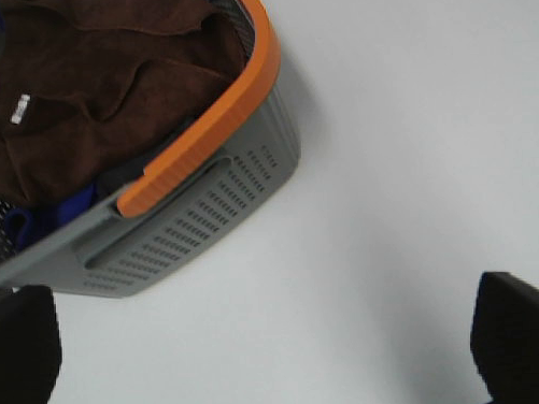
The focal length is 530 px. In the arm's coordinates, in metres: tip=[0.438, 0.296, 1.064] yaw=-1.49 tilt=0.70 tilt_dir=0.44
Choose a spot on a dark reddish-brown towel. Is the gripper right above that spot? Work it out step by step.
Dark reddish-brown towel: pixel (102, 83)
Going straight down, the gripper lands at: (368, 329)
Offset right in the picture ≈ -0.220 m
Offset up in the picture ≈ 0.211 m
Picture right, in the arm's axes = (cos(yaw), sin(yaw)) = (cos(-1.49), sin(-1.49)) = (0.081, -0.997)
Picture up, in the arm's axes = (-sin(yaw), cos(yaw)) = (0.997, 0.081)
Move = offset right × picture right + offset up × picture up = -0.220 × (0.081, -0.997) + 0.211 × (0.997, 0.081) = (0.193, 0.236) m
Target = tip + move = (0.438, 0.296) + (0.193, 0.236) = (0.631, 0.532) m
Distance to move = √(0.193² + 0.236²) = 0.305 m
Lined up (within 0.02 m)? 0.305 ≥ 0.02, so no
